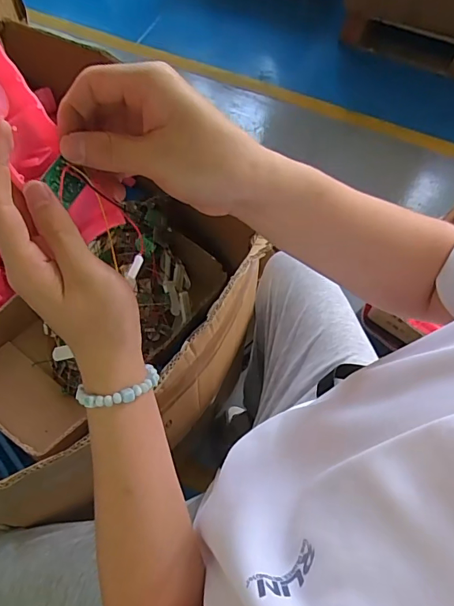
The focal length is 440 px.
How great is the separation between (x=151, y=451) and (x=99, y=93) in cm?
22.7

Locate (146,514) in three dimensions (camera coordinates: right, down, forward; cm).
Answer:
(-5.4, 14.3, 27.7)

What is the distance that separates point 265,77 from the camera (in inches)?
76.38

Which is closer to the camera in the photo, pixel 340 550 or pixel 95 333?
pixel 340 550

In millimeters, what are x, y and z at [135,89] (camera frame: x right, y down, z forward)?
(-52, -117, 256)

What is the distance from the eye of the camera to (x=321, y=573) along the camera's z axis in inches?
7.29

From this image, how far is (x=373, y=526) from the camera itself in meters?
0.179

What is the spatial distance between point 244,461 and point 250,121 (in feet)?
5.508

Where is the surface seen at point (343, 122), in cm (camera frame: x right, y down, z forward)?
(44.3, -68.7, 183.5)

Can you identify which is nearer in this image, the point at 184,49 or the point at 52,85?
the point at 52,85

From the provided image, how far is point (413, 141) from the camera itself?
69.01 inches

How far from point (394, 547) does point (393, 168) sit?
1734 millimetres

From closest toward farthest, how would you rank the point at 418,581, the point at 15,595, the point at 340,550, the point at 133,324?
the point at 418,581, the point at 340,550, the point at 133,324, the point at 15,595

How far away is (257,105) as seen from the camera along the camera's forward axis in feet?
6.082

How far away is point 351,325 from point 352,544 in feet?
1.668

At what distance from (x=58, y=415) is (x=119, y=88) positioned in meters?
0.496

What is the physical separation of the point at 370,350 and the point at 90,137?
1.651 ft

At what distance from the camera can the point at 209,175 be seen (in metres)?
0.262

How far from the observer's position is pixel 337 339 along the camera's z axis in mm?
644

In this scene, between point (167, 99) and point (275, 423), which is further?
point (275, 423)

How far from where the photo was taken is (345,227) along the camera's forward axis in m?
0.325

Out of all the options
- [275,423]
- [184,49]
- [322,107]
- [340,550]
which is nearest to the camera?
[340,550]

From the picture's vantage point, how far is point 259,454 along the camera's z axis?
0.357m
